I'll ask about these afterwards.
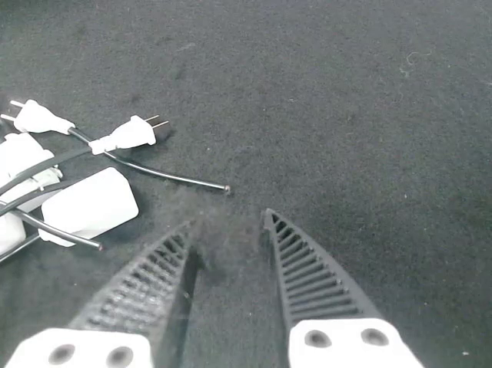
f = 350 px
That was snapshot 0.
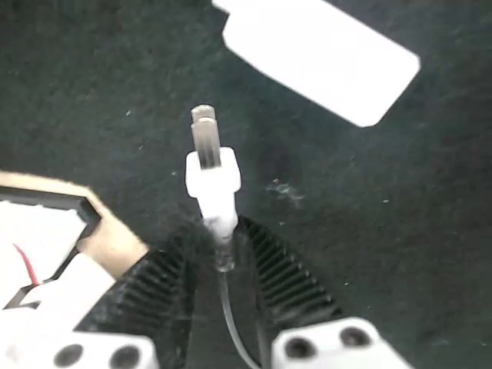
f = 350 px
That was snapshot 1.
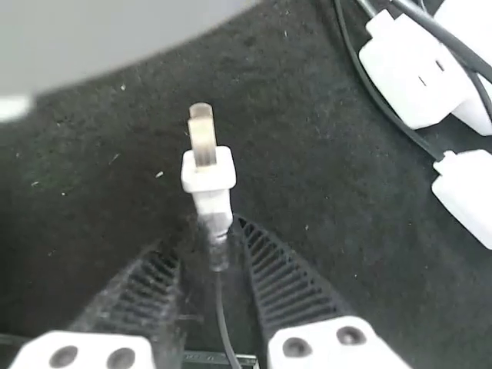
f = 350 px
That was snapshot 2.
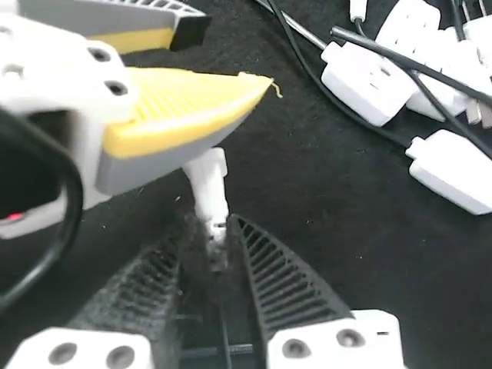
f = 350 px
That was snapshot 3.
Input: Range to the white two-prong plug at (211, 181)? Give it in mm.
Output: 125
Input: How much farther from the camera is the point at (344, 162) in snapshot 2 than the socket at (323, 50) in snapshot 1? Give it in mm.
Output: 59
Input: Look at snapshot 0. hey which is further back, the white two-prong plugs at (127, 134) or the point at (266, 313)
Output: white two-prong plugs at (127, 134)
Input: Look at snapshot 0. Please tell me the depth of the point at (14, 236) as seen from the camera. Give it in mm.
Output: 208
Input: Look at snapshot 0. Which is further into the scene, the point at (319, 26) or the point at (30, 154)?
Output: point at (319, 26)
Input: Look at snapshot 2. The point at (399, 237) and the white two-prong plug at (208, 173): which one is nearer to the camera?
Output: white two-prong plug at (208, 173)
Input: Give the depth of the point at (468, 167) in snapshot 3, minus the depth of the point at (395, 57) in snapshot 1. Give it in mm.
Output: 78
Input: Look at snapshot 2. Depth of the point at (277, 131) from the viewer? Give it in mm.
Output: 170
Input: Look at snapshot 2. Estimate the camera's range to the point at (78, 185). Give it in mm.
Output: 156
